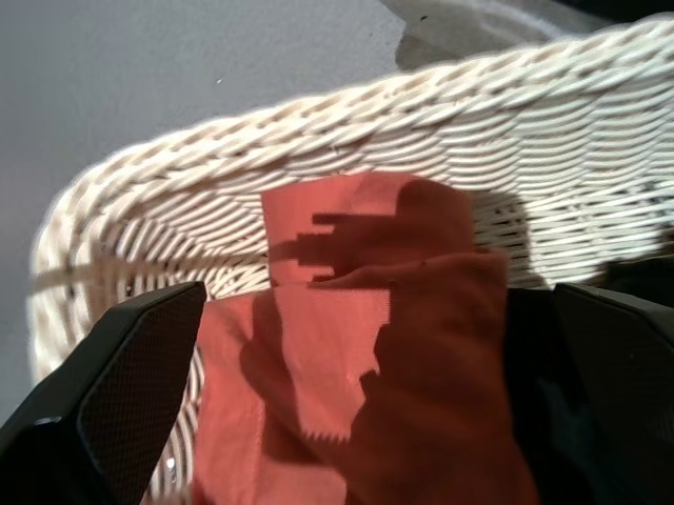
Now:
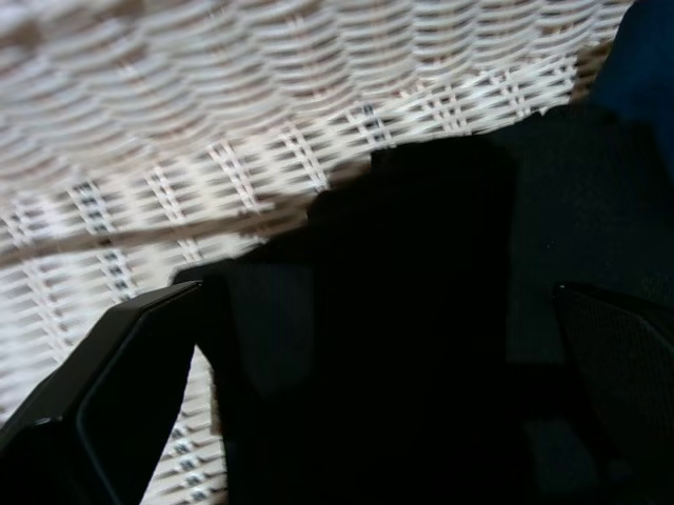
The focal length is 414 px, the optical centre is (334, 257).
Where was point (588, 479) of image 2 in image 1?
out of view
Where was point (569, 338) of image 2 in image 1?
on the gripper
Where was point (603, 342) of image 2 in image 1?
on the gripper
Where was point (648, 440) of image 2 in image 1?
on the gripper
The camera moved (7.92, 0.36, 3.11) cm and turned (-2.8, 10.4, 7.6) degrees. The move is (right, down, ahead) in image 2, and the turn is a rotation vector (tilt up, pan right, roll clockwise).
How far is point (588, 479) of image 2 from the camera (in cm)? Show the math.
In image 1: out of view, so can't triangulate
Depth by eye ≈ 12.6 cm
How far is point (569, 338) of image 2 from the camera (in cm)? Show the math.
In image 1: it moves with the camera, so can't triangulate
Depth by eye ≈ 10.0 cm
